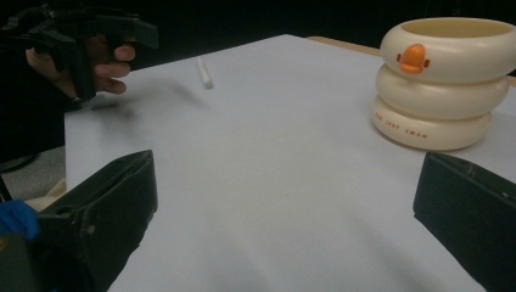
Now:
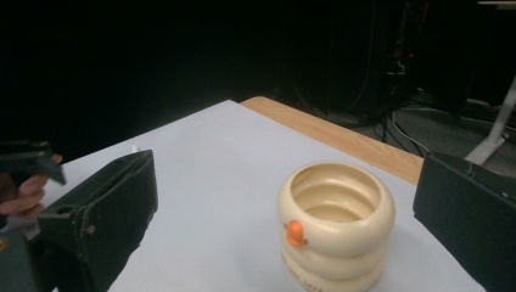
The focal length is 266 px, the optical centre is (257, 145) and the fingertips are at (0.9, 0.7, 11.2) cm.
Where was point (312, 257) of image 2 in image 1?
[426, 89]
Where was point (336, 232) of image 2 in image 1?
[463, 51]
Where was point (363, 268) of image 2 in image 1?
[485, 102]
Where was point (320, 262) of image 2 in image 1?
[436, 94]
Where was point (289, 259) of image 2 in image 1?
[386, 113]
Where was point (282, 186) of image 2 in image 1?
[389, 30]
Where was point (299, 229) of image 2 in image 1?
[421, 49]
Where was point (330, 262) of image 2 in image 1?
[448, 92]
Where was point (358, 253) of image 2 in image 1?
[485, 77]
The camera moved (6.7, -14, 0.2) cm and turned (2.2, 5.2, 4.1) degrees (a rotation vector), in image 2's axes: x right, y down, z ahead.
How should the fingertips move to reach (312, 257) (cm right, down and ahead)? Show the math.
In image 1: (426, 89)
Lens distortion: small
Corrected for the turn = (426, 89) rotated by (-2.2, -5.2, -4.1) degrees = (389, 92)
Shift in y = 92 - 257 = -165 px
Pixels from centre = 92 - 145 = -53 px
Depth = (focal length · move down - pixels from centre · move ahead) / shift = (266 · (-14) - (-53) · 0.2) / (-165) = (-3724 - (-10.6)) / (-165) = -3713.4 / (-165) = 22.5 cm
Right of the camera = (x - centre x) · depth / focal length = (312 - 257) · 22.5 / 266 = 4.7 cm
Down from the camera = (y - centre y) · depth / focal length = (257 - 145) · 22.5 / 266 = 9.5 cm
Offset = (right, down, depth) - fingertips = (4.7, 9.5, 22.5) - (0.9, 0.7, 11.2) = (3.8, 8.8, 11.3) cm
Would closing now pinch that exact spot? no
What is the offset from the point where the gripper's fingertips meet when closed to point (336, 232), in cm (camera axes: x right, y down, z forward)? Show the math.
In image 1: (463, 51)
Lens distortion: small
Corrected for the turn = (463, 51) rotated by (-2.2, -5.2, -4.1) degrees = (418, 55)
Shift in y = 55 - 232 = -177 px
Pixels from centre = 55 - 145 = -90 px
Depth = (focal length · move down - pixels from centre · move ahead) / shift = (266 · (-14) - (-90) · 0.2) / (-177) = (-3724 - (-18)) / (-177) = -3706 / (-177) = 20.9 cm
Right of the camera = (x - centre x) · depth / focal length = (336 - 257) · 20.9 / 266 = 6.2 cm
Down from the camera = (y - centre y) · depth / focal length = (232 - 145) · 20.9 / 266 = 6.8 cm
Offset = (right, down, depth) - fingertips = (6.2, 6.8, 20.9) - (0.9, 0.7, 11.2) = (5.3, 6.1, 9.7) cm
Would closing now pinch that exact spot? no
